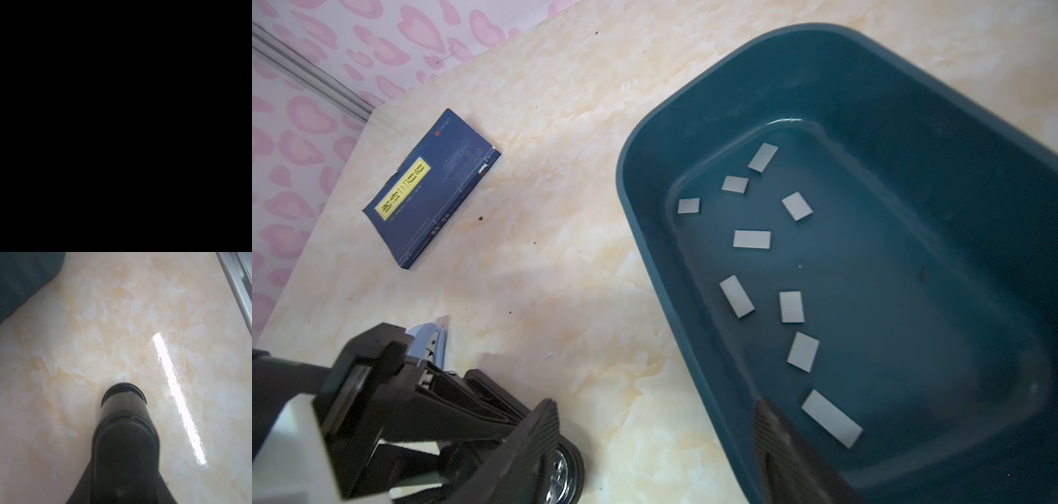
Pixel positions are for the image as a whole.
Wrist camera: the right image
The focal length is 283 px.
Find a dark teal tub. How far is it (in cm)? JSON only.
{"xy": [883, 79], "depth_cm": 15.3}
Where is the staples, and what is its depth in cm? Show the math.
Location: (752, 238)
Edges: (734, 238), (770, 240)
Size in the image = sqrt((770 - 734)^2 + (240 - 238)^2) = 36 px
Physical size: about 2.5 cm
Distance from the camera = focal length * physical size / size in the image = 283 * 2.5 / 36 = 19.7 cm
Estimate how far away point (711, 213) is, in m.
0.225
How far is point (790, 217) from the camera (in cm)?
20.1
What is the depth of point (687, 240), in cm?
22.4
